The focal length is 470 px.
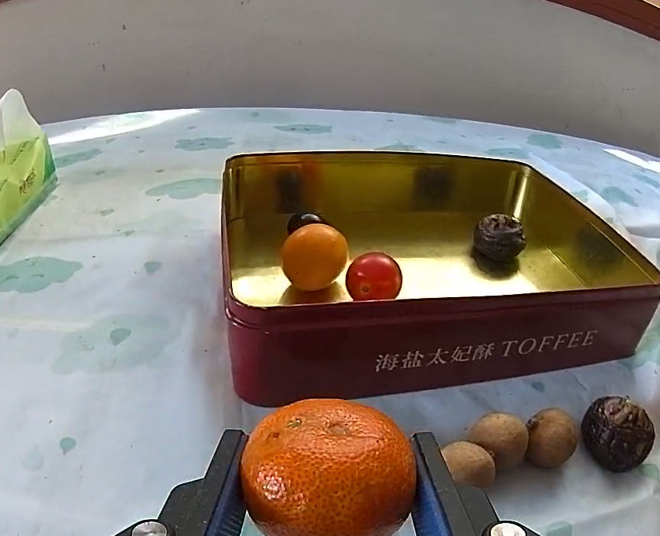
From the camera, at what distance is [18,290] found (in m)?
0.25

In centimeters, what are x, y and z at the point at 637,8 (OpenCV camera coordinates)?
(54.3, -48.5, 62.1)

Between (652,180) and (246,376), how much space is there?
2.088 feet

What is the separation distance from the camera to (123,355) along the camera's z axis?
21.2 centimetres

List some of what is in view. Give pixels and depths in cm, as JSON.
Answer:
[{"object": "small orange fruit", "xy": [313, 256], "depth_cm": 25.1}, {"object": "dark wrinkled fruit", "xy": [499, 238], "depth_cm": 30.3}, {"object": "large mandarin", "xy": [328, 491], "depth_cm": 8.8}, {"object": "red toffee tin", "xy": [440, 349], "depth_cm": 19.5}, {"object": "cherry tomato", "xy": [374, 274], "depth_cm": 24.4}]

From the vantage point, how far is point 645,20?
2.075 feet

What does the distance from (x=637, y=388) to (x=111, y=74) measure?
790 mm

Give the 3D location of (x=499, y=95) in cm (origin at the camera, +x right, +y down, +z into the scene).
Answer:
(28.1, -29.5, 72.2)

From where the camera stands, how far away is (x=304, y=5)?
2.103 feet

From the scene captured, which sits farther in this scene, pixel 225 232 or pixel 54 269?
pixel 54 269

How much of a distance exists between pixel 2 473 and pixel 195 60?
0.67 meters

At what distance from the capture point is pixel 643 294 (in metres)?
0.21

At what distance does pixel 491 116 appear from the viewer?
740 mm

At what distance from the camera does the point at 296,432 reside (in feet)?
0.32

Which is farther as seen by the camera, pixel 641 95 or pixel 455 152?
pixel 641 95

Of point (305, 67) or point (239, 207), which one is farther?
point (305, 67)

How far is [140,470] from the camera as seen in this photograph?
0.522ft
